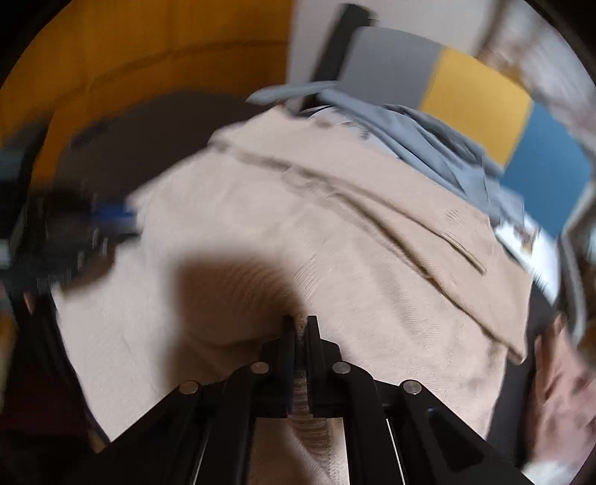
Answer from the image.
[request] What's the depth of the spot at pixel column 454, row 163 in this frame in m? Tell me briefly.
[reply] Roughly 0.535 m.
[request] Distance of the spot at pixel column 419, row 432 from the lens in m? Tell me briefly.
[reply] Roughly 0.043 m.
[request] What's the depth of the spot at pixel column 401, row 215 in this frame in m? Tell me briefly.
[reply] Roughly 0.225 m.
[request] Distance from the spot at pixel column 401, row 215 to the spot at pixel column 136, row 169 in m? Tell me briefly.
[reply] Roughly 0.373 m in a straight line.
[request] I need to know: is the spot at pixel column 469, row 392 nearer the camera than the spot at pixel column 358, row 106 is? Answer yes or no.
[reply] yes
